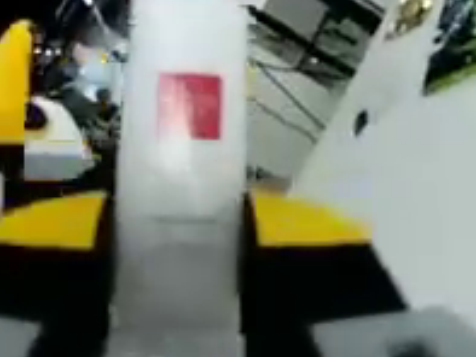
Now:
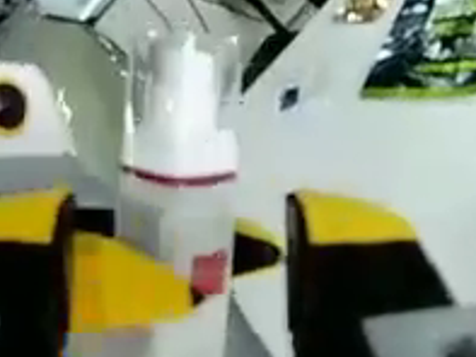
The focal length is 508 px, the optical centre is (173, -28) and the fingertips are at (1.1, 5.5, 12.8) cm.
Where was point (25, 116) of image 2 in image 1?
[47, 125]
